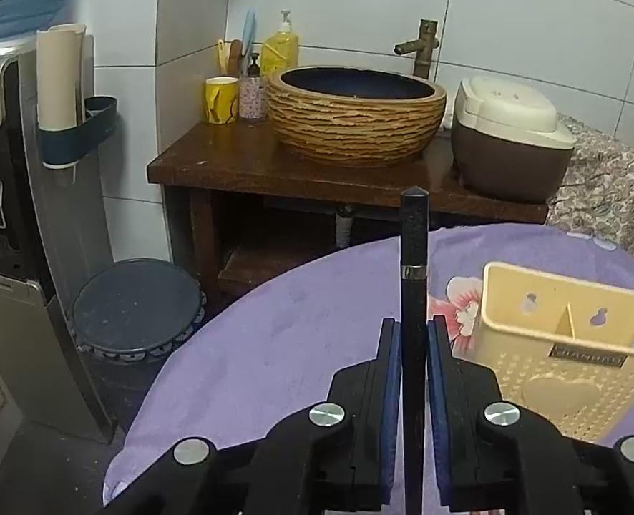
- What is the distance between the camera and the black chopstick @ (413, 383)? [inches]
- 4.5 in
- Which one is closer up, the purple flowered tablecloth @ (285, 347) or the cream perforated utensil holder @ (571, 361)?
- The cream perforated utensil holder
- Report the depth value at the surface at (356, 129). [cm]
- 75.3 cm
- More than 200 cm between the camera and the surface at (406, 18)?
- No
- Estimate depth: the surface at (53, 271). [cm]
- 76.8 cm
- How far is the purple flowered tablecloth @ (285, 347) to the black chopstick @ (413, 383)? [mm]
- 323 mm
